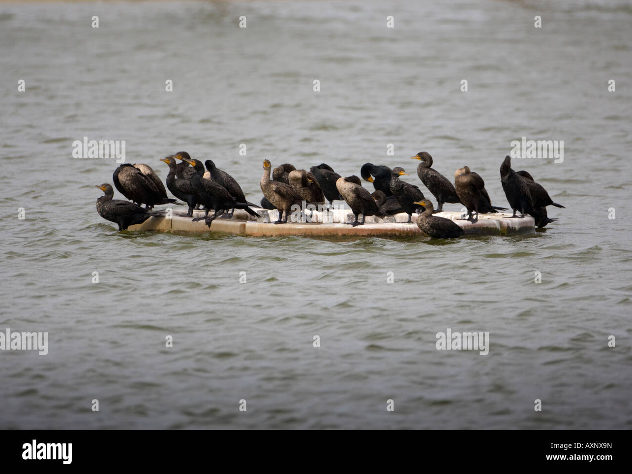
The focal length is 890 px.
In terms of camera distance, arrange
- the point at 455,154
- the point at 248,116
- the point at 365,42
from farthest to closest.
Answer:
the point at 365,42 → the point at 248,116 → the point at 455,154

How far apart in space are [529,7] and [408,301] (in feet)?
154

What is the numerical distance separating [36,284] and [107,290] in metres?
1.15

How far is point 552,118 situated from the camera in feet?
99.5

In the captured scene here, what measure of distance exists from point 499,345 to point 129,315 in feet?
14.9

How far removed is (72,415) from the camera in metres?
8.38

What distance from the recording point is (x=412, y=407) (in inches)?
335

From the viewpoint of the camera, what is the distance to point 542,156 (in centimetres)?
2519

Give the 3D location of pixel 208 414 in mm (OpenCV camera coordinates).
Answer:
(-1007, 1658, 8369)

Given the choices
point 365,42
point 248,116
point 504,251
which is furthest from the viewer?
point 365,42

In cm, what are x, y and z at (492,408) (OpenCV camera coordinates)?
(167, 163, 847)

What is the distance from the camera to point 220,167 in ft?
78.1

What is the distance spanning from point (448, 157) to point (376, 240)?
12.1 meters

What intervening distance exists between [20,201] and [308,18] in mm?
32924

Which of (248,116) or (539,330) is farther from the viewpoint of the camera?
(248,116)

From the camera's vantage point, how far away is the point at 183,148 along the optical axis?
2672cm

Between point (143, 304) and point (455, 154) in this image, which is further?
point (455, 154)

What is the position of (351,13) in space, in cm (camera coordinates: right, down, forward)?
(209, -1325, 5290)

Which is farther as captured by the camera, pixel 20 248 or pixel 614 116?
pixel 614 116

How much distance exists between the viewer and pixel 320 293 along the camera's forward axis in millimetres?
12156

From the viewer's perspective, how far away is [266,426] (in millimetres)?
8196

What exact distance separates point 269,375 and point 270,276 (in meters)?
3.78

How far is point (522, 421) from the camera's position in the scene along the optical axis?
325 inches
